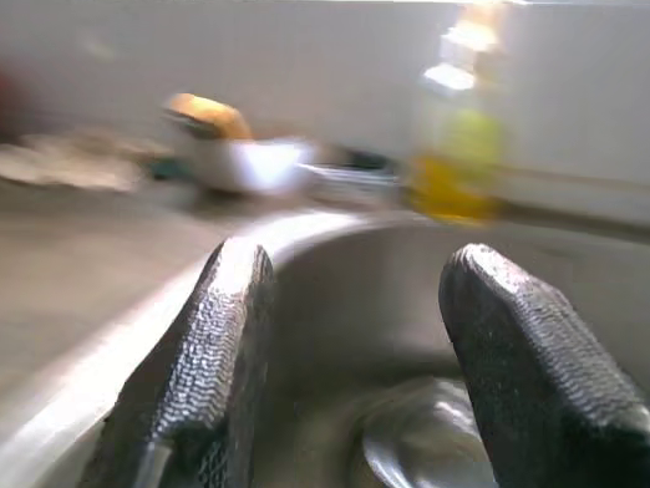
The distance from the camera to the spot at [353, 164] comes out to 519 millimetres.
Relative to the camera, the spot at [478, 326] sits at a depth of 86 millimetres.
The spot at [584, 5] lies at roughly 420 millimetres from the camera.
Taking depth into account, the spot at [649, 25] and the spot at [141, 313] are 446 millimetres apart.
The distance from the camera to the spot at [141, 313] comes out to 291 millimetres.
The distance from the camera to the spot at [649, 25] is 409 millimetres.
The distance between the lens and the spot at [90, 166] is 547 millimetres.
